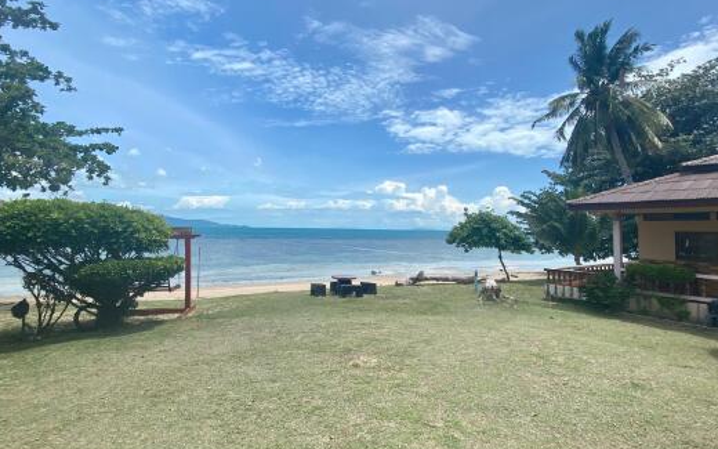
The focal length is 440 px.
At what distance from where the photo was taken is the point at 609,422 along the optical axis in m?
5.16

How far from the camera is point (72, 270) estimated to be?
11575 millimetres

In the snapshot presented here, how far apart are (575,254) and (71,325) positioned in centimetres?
2131

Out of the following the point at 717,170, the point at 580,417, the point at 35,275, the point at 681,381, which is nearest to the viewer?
the point at 580,417

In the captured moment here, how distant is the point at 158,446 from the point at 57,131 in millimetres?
13760

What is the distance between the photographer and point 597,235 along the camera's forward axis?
2132 centimetres

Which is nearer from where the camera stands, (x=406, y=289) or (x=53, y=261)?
(x=53, y=261)

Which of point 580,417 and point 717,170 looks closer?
point 580,417

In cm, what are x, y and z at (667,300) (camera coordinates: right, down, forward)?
(875, 214, 1237)

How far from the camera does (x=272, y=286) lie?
29.9 meters

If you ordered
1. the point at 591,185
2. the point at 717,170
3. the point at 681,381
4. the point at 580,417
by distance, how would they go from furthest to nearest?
the point at 591,185, the point at 717,170, the point at 681,381, the point at 580,417

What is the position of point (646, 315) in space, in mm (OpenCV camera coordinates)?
(8488, 2677, 12879)

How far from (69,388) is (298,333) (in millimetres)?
4512

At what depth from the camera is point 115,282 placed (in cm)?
1161

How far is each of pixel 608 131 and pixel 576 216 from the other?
6.43 meters

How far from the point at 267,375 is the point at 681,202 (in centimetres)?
1181

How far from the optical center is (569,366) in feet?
23.9

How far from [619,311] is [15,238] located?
16.6 meters

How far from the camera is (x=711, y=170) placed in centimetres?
1405

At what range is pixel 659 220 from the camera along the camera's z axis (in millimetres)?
15599

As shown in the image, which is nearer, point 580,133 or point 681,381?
point 681,381

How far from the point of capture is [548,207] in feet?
71.9

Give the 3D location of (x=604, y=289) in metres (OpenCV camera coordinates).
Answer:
(7.64, 2.01, 13.60)
